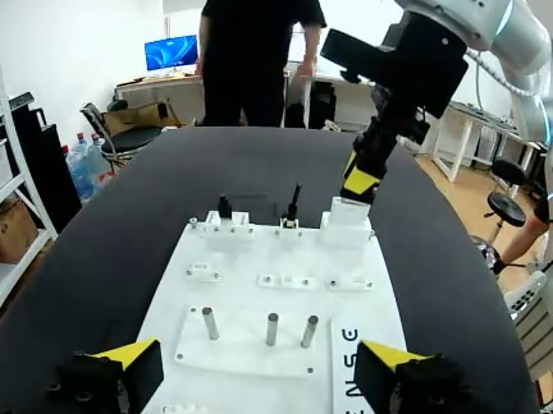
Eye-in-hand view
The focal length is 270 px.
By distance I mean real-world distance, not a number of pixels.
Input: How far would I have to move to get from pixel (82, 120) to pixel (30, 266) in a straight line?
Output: about 1402 mm
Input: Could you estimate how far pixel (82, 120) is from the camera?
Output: about 1847 mm
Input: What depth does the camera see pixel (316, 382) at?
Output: about 183 mm
